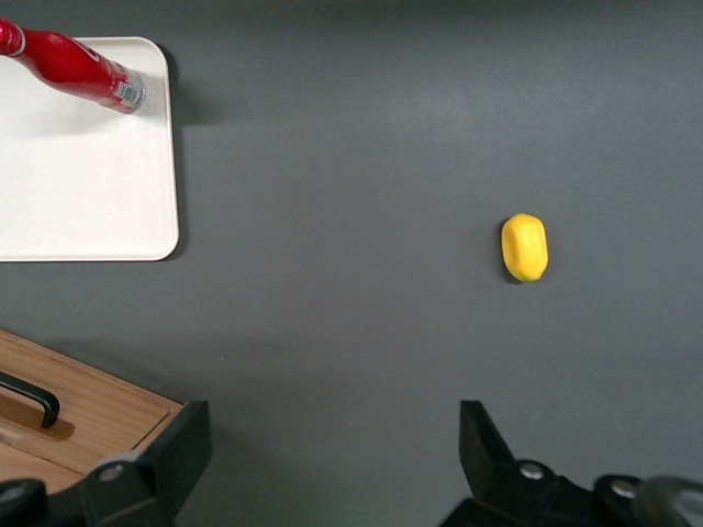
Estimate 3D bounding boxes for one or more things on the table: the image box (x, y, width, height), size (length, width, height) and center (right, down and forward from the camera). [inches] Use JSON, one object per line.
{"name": "yellow lemon", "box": [501, 213, 47, 68], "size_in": [3.0, 1.9, 2.0], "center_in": [8.0, -0.8, 20.0]}

